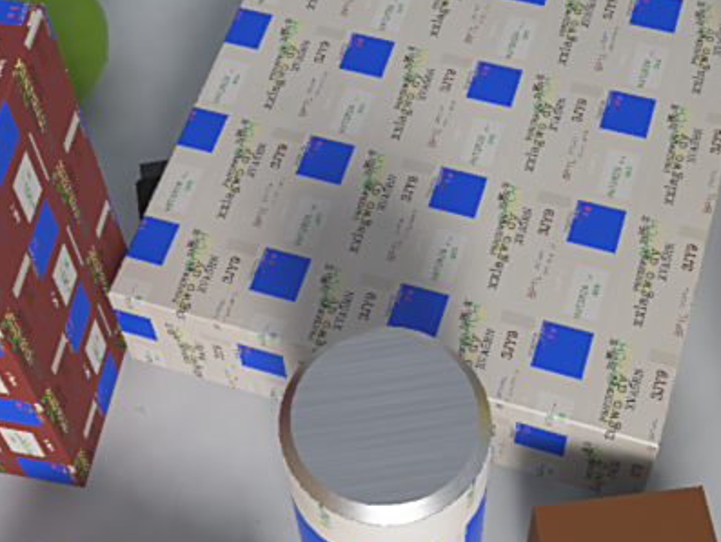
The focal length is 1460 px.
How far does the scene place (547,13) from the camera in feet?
2.002

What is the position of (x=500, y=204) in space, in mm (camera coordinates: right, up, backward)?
(54, 26, -565)

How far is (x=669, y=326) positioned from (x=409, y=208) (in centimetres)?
10.6

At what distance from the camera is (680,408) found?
58.3 cm

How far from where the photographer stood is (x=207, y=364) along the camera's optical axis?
0.581 metres

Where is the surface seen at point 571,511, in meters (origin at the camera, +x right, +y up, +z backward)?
(0.071, -0.081, -0.503)

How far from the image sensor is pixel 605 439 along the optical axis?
52.3 centimetres

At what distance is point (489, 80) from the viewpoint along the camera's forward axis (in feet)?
1.950

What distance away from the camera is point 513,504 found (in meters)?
0.566

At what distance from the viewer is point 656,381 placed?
0.527 m

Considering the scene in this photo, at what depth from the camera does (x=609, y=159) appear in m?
0.574
